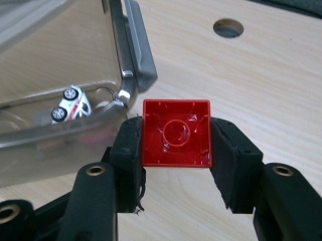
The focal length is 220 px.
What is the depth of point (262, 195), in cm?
7.0
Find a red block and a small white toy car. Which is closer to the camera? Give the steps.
Red block: pixel (176, 132), depth ≈ 10.3 cm
Small white toy car: pixel (70, 104), depth ≈ 24.9 cm
Compare the depths: 10.3 < 24.9
Closer to the camera: red block
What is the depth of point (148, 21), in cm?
37.8
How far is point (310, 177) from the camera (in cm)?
24.0
